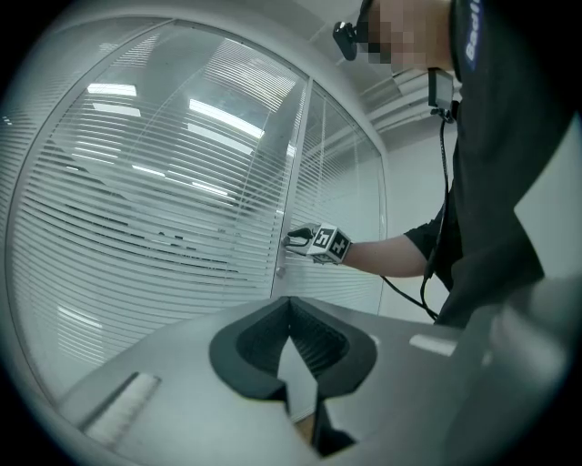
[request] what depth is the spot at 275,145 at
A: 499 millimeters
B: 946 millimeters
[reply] A
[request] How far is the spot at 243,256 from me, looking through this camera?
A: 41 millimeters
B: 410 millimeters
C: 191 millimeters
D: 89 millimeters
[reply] B
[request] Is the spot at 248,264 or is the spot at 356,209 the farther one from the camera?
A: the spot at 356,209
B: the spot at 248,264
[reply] A
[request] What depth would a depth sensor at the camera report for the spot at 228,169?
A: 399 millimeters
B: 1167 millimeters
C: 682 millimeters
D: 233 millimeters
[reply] A
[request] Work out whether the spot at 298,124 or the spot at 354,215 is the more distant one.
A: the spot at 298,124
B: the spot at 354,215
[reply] B
